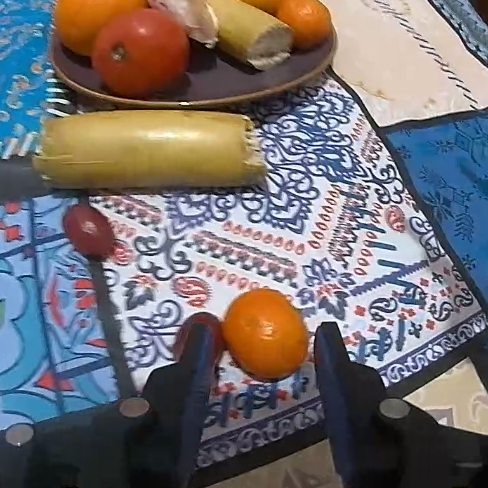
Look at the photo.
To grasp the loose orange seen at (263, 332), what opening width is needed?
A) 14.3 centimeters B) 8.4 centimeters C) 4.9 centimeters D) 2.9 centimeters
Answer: D) 2.9 centimeters
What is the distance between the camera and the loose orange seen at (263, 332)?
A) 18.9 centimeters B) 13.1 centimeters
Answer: B) 13.1 centimeters
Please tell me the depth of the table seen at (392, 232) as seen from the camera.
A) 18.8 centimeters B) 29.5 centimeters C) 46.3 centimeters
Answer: A) 18.8 centimeters
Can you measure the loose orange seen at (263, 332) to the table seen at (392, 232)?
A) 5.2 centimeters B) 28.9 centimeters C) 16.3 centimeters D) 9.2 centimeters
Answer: D) 9.2 centimeters
